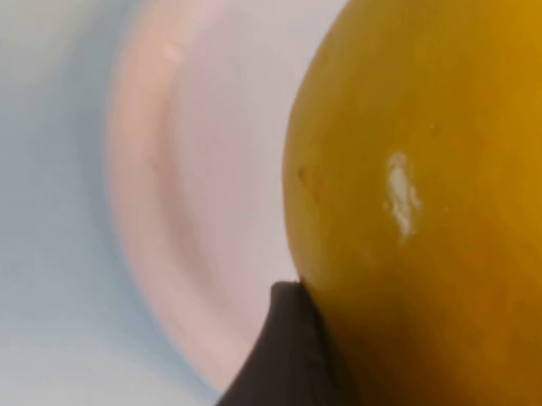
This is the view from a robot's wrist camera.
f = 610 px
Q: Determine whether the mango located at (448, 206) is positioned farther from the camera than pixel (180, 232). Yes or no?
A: no
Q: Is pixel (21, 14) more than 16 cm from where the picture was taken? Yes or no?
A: yes
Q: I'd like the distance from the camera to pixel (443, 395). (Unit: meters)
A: 0.080 m
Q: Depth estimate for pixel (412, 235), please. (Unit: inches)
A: 3.1 in
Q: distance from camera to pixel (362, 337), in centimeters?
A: 8.8 cm
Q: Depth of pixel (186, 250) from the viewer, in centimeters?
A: 23.5 cm
